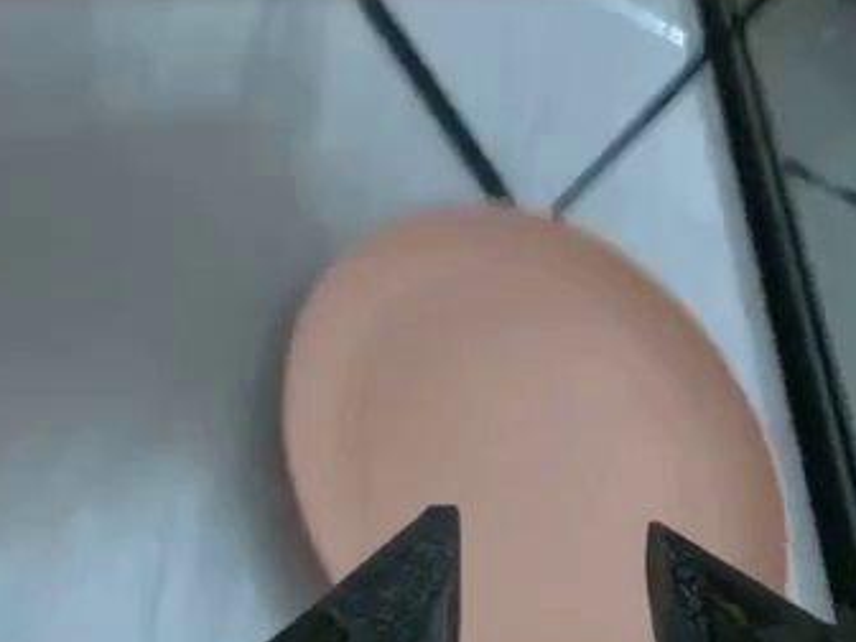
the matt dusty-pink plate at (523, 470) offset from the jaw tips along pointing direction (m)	0.165
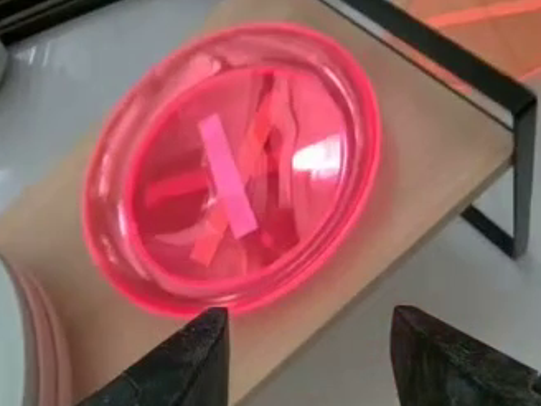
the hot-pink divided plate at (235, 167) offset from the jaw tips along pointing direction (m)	0.171
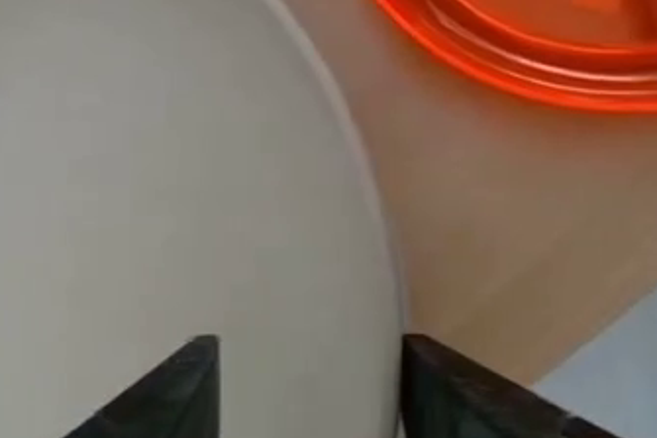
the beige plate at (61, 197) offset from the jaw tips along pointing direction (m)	0.076
